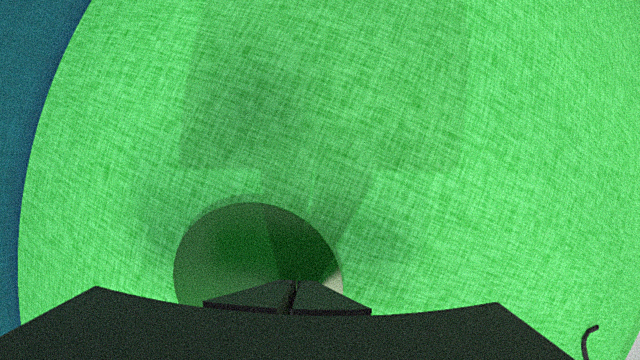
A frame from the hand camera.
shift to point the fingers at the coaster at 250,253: 25 millimeters to the left and 18 millimeters up
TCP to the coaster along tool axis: 5 millimeters
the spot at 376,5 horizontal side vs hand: Right
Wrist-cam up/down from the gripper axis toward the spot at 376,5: Up
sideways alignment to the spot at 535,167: 155 millimeters to the right
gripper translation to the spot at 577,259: 214 millimeters to the right, 6 millimeters down and 10 millimeters forward
